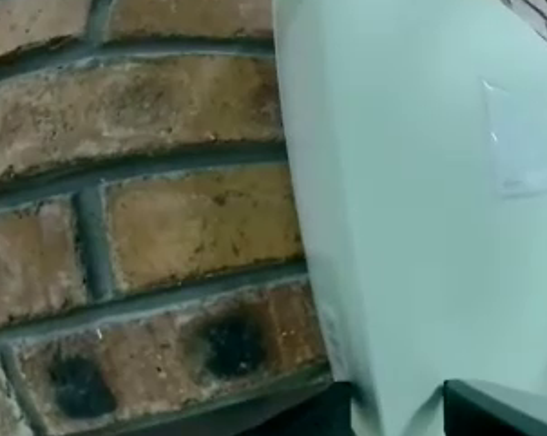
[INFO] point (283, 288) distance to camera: 0.136 meters
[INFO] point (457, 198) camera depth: 0.087 meters
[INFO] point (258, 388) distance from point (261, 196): 0.096 meters
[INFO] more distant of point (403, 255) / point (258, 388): point (258, 388)
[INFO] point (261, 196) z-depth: 0.137 meters
